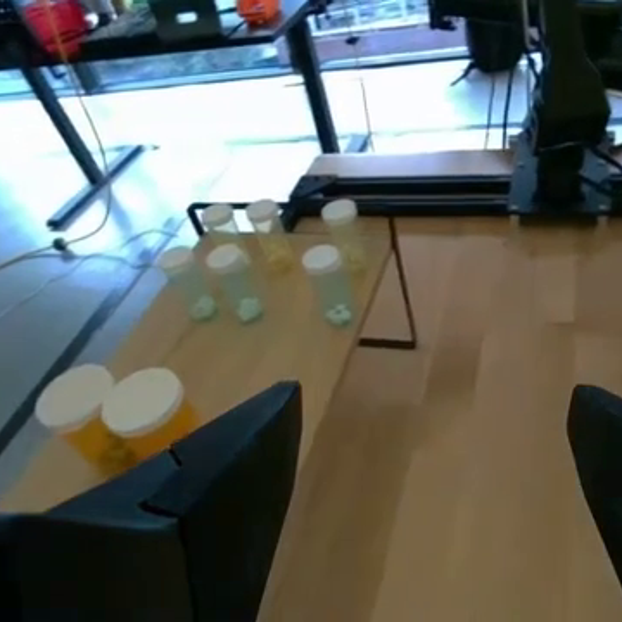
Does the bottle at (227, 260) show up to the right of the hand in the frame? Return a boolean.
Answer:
false
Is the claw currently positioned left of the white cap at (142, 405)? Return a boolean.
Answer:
false
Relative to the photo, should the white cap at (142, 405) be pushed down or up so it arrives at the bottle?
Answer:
up
